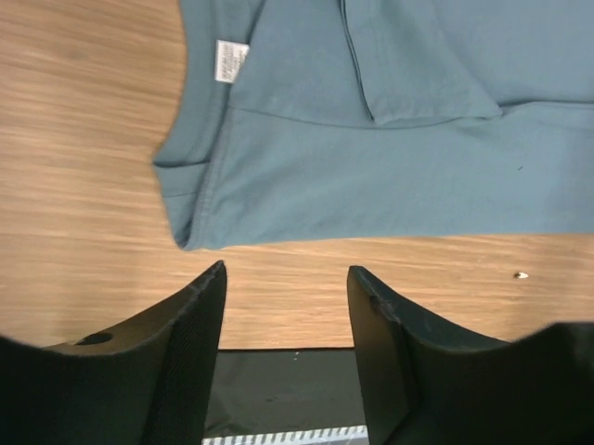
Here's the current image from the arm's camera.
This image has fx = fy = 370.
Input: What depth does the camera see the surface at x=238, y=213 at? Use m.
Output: 0.286 m
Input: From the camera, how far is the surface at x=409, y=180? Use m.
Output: 0.320 m
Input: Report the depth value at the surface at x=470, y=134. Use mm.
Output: 322 mm
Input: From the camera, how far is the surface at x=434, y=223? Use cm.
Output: 34.6 cm
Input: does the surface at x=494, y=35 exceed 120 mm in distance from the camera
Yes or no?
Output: yes
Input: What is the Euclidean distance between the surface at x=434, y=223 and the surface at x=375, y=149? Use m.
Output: 0.101 m
